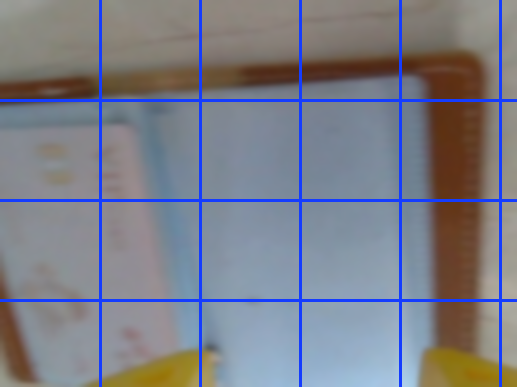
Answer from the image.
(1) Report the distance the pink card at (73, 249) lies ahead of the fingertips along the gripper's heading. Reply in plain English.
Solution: Around 2.2 in forward.
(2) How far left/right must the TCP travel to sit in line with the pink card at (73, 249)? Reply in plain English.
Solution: 2.8 in left, approximately.
